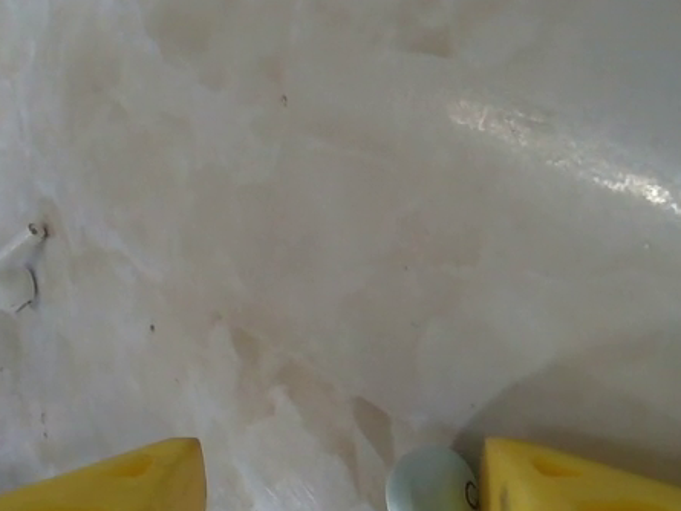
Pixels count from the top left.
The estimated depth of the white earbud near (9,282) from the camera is 0.20 meters.
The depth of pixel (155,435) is 0.16 meters.
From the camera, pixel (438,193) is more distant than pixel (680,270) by 0.02 meters.
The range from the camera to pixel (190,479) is 0.09 meters.
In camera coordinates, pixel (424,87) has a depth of 0.10 meters.
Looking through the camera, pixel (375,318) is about 0.11 meters away.
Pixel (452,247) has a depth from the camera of 0.10 meters.
